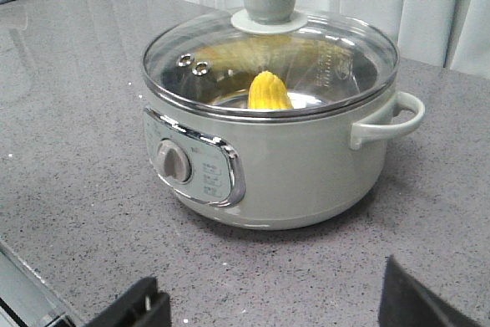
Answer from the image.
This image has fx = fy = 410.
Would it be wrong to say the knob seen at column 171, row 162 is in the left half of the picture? No.
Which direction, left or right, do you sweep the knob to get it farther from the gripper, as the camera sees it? Left.
